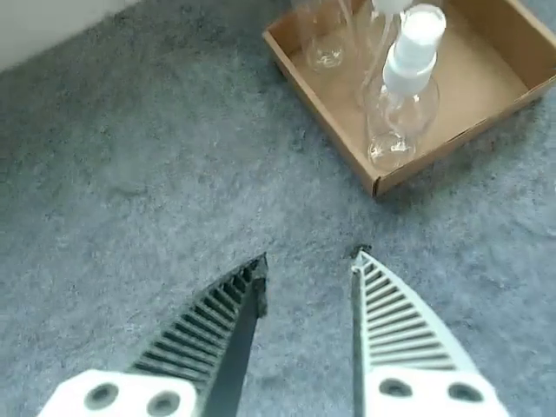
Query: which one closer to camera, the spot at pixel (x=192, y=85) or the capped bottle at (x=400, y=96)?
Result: The capped bottle at (x=400, y=96).
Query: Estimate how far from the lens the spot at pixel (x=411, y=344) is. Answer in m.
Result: 0.087 metres.
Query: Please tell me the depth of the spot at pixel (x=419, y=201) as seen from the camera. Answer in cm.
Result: 28.8 centimetres.
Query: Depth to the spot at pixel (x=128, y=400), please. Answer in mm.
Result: 73 millimetres.
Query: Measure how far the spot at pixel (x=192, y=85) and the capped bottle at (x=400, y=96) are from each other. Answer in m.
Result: 0.212 metres.
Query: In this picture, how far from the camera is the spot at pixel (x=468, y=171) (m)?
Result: 0.288 metres.
